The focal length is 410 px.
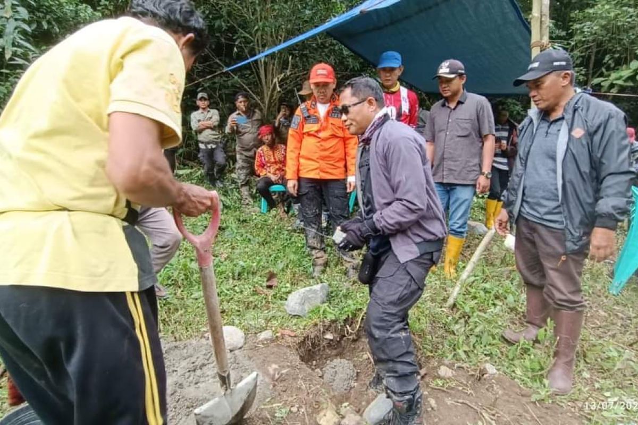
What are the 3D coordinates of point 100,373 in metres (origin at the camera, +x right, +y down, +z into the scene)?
(-0.55, 0.41, 1.03)

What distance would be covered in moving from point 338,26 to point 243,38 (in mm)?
3078

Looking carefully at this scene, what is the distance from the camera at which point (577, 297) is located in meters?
2.42

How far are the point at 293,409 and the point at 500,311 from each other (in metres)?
1.88

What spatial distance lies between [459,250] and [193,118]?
4.85m

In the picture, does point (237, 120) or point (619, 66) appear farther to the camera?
point (619, 66)

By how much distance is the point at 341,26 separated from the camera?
4.70 meters

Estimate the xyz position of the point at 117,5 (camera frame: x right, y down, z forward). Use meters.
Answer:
(-3.05, -3.14, 6.21)

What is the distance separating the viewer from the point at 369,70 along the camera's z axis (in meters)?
8.02

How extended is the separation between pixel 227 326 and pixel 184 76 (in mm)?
2186

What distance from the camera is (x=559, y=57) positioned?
2.36 metres

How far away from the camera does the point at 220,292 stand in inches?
135

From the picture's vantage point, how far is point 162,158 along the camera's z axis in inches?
40.4

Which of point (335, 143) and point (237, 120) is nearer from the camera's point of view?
point (335, 143)

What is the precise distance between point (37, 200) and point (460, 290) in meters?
3.05

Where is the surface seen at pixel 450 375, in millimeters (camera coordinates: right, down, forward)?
(817, 1012, 2547)

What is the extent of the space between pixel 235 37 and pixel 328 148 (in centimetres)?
433

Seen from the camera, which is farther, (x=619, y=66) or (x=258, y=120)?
(x=619, y=66)

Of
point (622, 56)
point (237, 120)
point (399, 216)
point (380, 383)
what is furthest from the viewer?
point (622, 56)

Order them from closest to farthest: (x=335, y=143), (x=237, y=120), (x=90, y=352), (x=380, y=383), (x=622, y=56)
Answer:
(x=90, y=352)
(x=380, y=383)
(x=335, y=143)
(x=237, y=120)
(x=622, y=56)

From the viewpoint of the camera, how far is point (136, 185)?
3.21ft

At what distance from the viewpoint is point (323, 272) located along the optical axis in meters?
3.93

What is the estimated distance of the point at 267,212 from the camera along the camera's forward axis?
5.70 m
